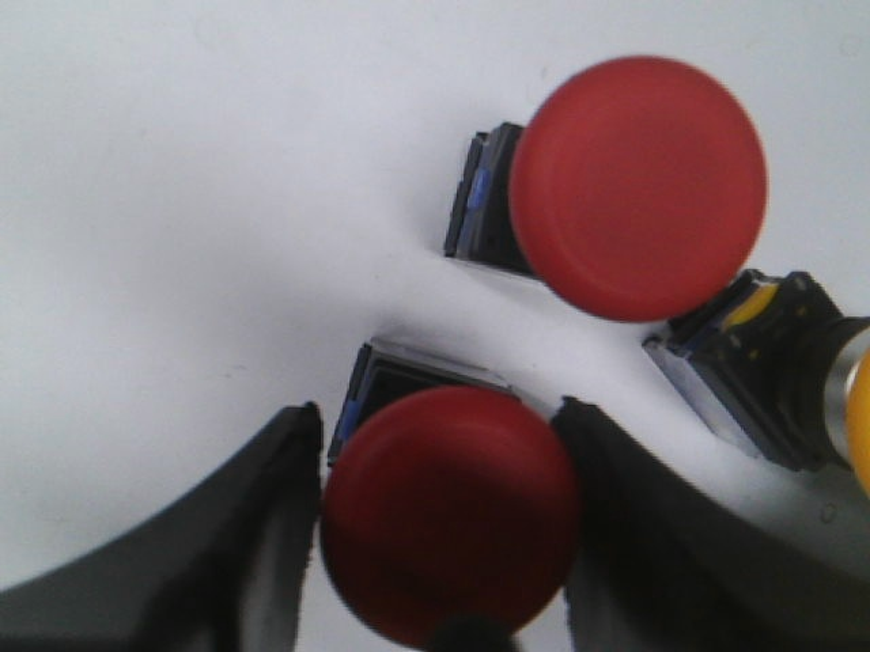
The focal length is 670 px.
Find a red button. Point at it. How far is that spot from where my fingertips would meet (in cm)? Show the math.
Where the fingertips would meet: pixel (433, 488), depth ~ 11.6 cm
Red button: pixel (639, 177), depth ~ 9.6 cm
Forward = object depth - fingertip depth = 9.6 - 11.6 = -2.0 cm
Right of the fingertips ~ 2.9 cm
Down from the fingertips ~ -5.0 cm
Total distance = sqrt(forward**2 + right**2 + down**2) = sqrt((-2.0)**2 + 2.9**2 + (-5.0)**2) = 6.1 cm
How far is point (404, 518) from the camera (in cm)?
9.5
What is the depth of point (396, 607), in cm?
9.5
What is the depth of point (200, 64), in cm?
16.0
